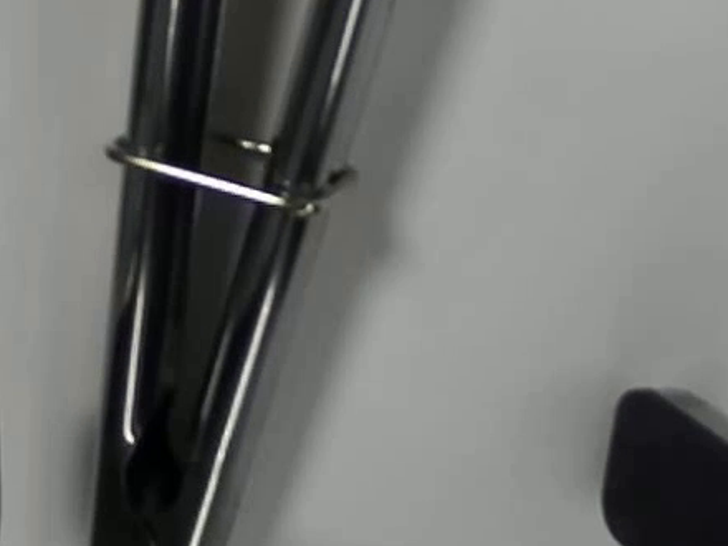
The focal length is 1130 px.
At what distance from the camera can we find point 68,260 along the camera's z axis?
0.548 feet

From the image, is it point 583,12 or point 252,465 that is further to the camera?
point 252,465

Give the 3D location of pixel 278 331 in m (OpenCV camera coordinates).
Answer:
(-0.012, 0.008, 0.155)

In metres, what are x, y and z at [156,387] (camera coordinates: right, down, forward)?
(-0.029, 0.016, 0.157)

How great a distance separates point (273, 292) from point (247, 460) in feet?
0.093

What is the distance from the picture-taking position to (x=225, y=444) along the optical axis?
15.9 centimetres

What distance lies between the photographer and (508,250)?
16.1 centimetres

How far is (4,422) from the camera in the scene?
17.7 cm

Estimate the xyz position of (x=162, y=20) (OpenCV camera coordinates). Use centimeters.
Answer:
(-2.5, -3.2, 14.1)

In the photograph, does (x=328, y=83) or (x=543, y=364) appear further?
(x=543, y=364)

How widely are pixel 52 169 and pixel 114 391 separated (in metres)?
0.035

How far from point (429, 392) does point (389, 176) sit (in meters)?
0.032

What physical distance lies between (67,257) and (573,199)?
0.071 m

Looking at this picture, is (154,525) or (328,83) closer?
(328,83)

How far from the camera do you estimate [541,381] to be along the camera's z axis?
16.6 centimetres

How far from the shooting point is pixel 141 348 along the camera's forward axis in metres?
0.155

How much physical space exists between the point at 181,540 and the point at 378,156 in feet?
0.202

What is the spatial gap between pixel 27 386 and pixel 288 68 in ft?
0.214

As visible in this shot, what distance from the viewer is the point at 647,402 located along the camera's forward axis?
15.9 cm

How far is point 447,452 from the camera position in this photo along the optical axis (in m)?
0.171

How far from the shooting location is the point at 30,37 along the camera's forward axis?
6.21 inches
